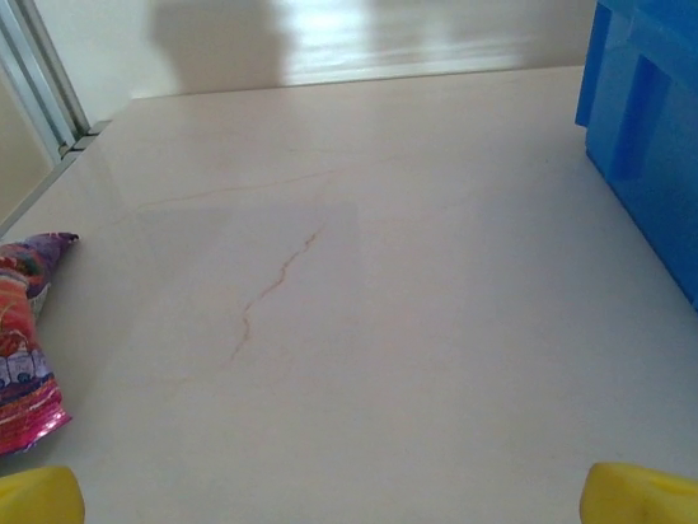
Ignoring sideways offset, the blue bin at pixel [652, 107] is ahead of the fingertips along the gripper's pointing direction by 16.9 cm.
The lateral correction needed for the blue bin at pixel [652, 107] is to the right.
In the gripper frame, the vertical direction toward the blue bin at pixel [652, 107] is up.
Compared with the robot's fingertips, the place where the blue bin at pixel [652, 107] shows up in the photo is higher.
